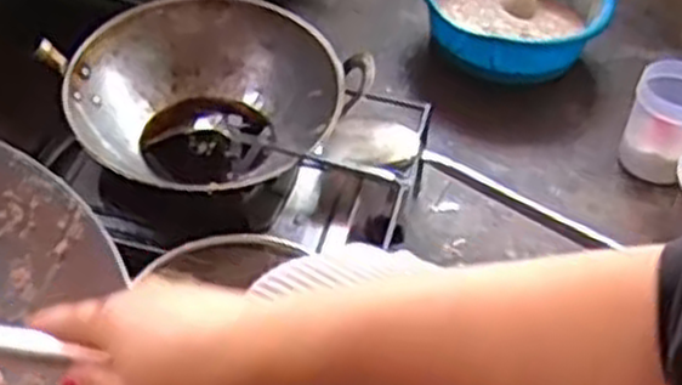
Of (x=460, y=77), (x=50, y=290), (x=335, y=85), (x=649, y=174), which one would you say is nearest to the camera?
(x=50, y=290)

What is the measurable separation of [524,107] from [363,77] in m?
0.41

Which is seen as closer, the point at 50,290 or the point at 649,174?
the point at 50,290

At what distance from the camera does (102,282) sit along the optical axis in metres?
0.74

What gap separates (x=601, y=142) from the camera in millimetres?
1285

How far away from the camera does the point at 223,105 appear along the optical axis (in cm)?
109.9

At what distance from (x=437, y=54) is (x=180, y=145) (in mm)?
492

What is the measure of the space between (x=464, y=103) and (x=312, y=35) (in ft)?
1.24

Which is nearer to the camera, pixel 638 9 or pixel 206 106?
pixel 206 106

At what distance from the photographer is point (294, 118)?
1.01 m

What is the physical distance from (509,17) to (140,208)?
65.6cm

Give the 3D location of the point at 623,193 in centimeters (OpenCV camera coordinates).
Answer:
(36.9, 0.1, 123.3)

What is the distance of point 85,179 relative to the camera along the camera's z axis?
1.01 metres

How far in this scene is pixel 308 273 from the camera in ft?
1.78

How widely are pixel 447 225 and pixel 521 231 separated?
0.09m

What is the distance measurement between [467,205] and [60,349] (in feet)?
2.46

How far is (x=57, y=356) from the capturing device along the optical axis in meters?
0.51

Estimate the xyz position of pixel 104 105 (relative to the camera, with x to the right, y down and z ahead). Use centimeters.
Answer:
(-25.6, -9.5, 102.3)

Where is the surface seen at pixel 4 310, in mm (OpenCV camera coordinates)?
(-284, 99, 802)

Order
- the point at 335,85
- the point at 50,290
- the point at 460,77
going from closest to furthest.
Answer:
1. the point at 50,290
2. the point at 335,85
3. the point at 460,77

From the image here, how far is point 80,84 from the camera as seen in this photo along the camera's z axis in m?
1.02

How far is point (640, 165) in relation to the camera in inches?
48.16
